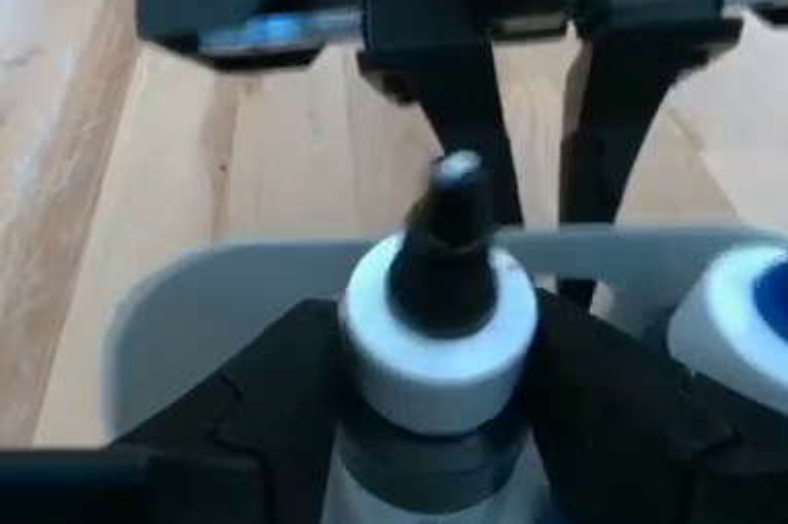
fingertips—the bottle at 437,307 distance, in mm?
About 23 mm.
